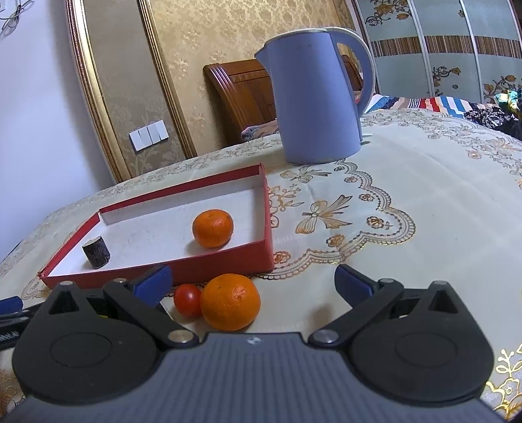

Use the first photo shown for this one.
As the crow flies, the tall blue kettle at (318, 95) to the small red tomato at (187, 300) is 13.6 inches.
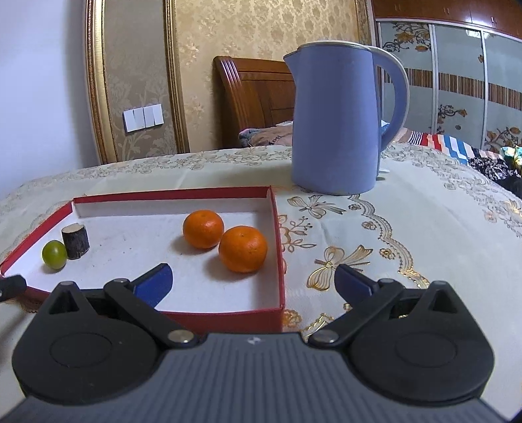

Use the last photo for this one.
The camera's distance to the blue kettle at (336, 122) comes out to 12.6 inches.
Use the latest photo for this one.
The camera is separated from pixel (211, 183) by 16.3 inches.
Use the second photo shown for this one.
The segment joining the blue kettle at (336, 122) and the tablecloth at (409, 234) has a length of 7.1 inches.
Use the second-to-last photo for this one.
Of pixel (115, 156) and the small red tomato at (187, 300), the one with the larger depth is pixel (115, 156).
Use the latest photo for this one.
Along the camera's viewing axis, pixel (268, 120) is 50.5 inches out.
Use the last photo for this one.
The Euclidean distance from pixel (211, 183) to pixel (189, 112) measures 32.3 inches.
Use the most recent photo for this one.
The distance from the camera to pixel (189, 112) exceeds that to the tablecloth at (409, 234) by 32.3 inches.
